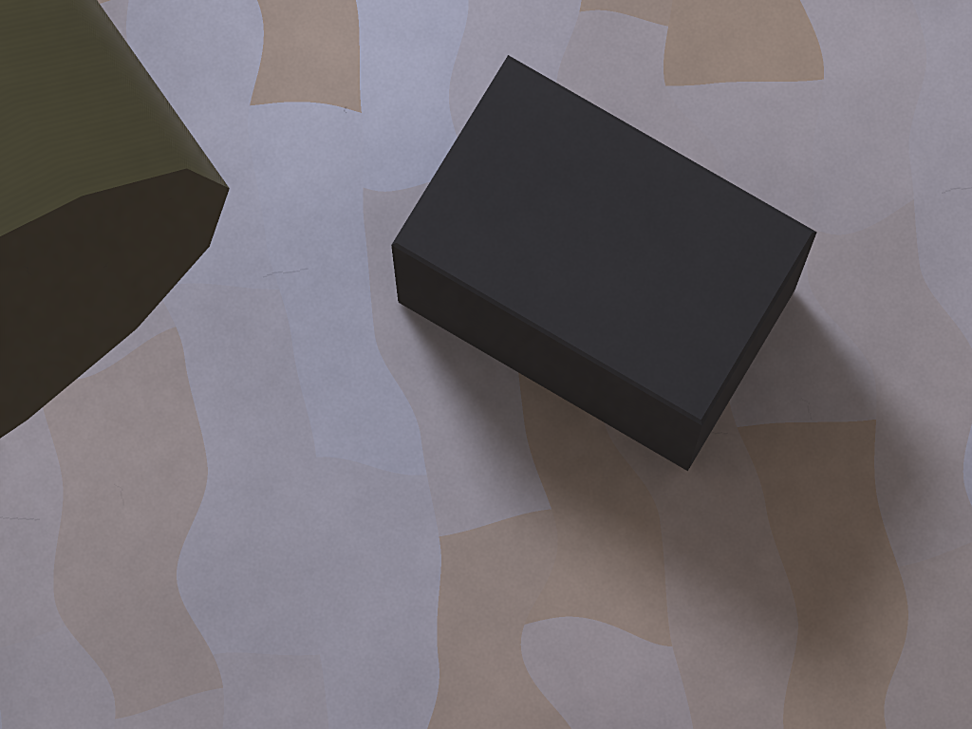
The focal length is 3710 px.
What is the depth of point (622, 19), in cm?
84.1
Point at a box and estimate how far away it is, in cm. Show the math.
Location: (598, 262)
Edges: (439, 169), (756, 354)
Size in the image = √((756 − 439)² + (354 − 169)²) = 367 px
Actual size ≈ 7.9 cm
Depth = focal length × actual size ÷ size in the image = 3710 × 7.9 ÷ 367 = 79.9 cm
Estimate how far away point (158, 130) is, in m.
0.393
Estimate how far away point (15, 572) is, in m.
0.817
